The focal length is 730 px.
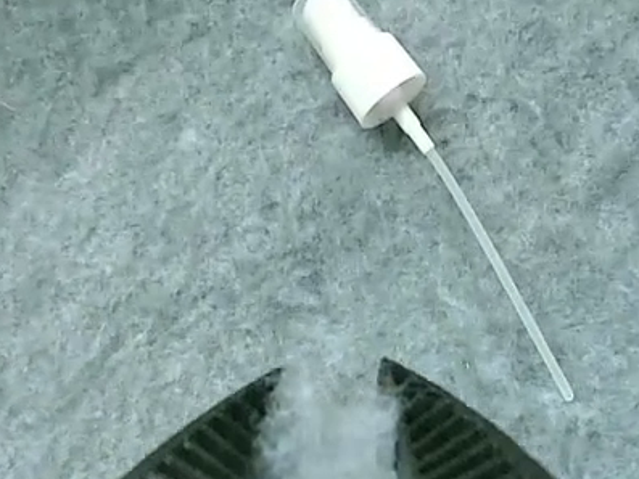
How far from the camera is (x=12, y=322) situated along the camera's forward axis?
0.233 meters

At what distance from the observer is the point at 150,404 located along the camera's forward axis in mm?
223

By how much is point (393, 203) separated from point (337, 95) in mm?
38

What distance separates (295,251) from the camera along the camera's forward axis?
221 millimetres

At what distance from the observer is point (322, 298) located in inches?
8.59

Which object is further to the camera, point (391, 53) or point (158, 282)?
point (158, 282)

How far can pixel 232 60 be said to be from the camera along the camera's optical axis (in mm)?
231

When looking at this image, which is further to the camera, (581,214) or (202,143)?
(202,143)

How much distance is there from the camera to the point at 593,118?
21.1 centimetres

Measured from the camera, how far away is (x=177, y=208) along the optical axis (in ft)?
0.749

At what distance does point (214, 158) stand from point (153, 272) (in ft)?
0.132

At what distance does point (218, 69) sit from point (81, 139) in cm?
4.9

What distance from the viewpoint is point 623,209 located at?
0.208 metres

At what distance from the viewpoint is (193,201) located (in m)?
0.228

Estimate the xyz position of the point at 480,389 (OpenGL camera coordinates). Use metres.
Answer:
(0.047, -0.044, -0.208)

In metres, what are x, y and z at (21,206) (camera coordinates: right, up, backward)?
(-0.095, 0.010, -0.237)

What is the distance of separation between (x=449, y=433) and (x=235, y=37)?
157mm

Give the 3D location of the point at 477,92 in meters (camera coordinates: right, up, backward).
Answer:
(0.047, 0.044, -0.217)

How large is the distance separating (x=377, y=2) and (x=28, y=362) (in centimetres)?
15.6

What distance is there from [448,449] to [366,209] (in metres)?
0.116
